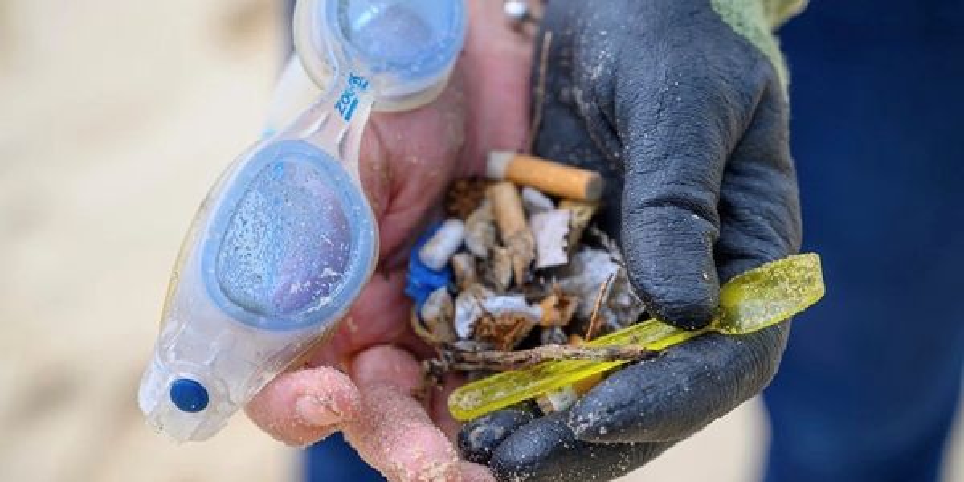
**What is the longest measurement of the wood fragment at (542, 357)? Round it. Answer in a sentence.**
The span of the wood fragment at (542, 357) along its longest direction is 5 cm.

**Could you tell me how long the green plastic fragment at (654, 334) is in the real world? Round it. Answer in a sentence.**
The physical length of the green plastic fragment at (654, 334) comes to roughly 8 cm.

**How far does the green plastic fragment at (654, 334) lie from the point of view of this shot? Round it. Answer in a sentence.**
The estimated depth of the green plastic fragment at (654, 334) from the camera is 38 cm.

**Estimate the physical length of the orange cigarette filter at (545, 175) from the picture. Round it. Answer in a sentence.**
The real-world length of the orange cigarette filter at (545, 175) comes to approximately 3 cm.

**Please estimate how far the wood fragment at (542, 357) lies from the green plastic fragment at (654, 334). Round it. Answer in a sentence.**
The straight-line distance between the wood fragment at (542, 357) and the green plastic fragment at (654, 334) is 3 cm.

